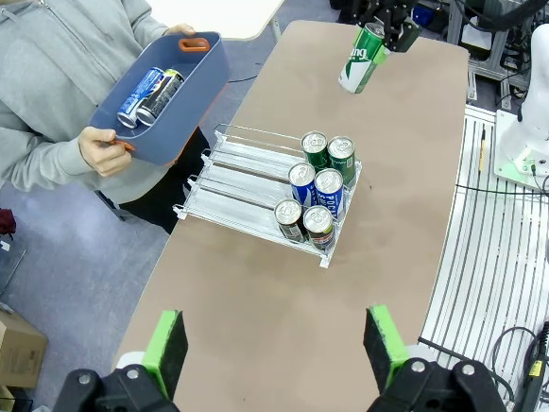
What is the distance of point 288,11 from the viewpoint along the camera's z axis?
2.535m

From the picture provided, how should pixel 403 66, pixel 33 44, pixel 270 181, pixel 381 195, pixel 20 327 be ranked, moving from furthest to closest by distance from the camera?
pixel 20 327, pixel 403 66, pixel 270 181, pixel 381 195, pixel 33 44

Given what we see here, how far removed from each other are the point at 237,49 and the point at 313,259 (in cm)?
223.3

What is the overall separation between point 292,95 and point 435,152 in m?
0.405

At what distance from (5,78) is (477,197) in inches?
44.15

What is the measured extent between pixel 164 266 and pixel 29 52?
1.822 ft

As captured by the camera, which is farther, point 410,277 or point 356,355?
point 410,277

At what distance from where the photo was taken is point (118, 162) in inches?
22.33

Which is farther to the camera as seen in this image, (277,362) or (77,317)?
(77,317)

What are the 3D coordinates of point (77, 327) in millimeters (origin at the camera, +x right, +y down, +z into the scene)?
(-1168, 718, 1699)

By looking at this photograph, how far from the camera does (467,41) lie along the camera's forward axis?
165.5 centimetres

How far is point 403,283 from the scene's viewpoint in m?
0.635

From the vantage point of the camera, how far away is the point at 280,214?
617 millimetres

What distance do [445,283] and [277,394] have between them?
0.460 m

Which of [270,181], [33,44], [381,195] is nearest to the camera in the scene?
[33,44]

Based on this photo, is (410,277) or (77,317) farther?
(77,317)

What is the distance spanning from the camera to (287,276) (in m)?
0.692

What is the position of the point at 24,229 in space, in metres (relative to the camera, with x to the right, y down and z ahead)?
(-1.953, 0.176, 2.148)

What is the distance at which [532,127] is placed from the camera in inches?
26.60

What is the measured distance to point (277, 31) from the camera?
4.463 feet

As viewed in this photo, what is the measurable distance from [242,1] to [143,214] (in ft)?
2.998

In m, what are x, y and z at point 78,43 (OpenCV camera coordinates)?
(-0.392, -0.325, 0.549)

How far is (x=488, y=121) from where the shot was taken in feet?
2.943
